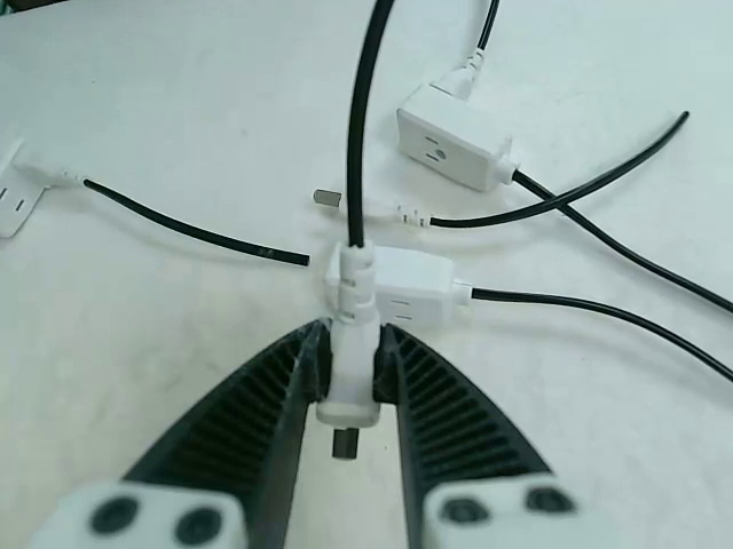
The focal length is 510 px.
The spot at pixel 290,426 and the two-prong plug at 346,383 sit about 34 mm from each other.
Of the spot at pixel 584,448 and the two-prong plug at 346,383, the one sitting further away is the spot at pixel 584,448.
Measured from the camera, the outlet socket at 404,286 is 192 mm away.
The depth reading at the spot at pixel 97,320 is 244 mm.
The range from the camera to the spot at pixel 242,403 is 100 mm.
